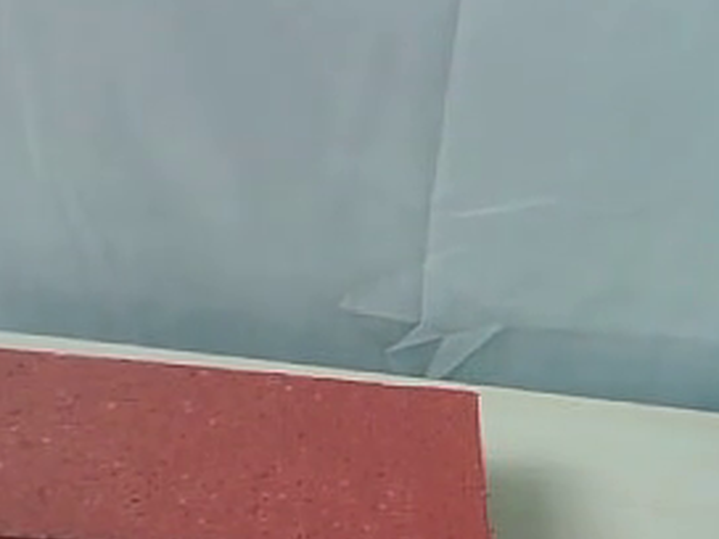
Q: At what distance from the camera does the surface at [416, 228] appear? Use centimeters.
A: Approx. 69.7 centimetres.
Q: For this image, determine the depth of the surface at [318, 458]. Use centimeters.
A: Approx. 55.3 centimetres.
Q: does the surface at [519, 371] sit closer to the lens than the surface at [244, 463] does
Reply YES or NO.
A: NO.
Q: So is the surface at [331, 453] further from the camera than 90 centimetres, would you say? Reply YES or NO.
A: NO.
